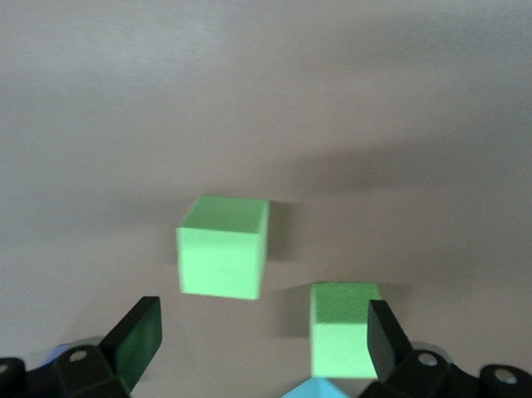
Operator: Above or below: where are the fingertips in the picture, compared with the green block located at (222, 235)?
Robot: In the picture, the fingertips are below the green block located at (222, 235).
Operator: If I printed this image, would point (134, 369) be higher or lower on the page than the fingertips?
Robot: In the image, point (134, 369) appears lower than the fingertips.
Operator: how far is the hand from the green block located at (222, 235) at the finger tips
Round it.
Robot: 10 centimetres, roughly.
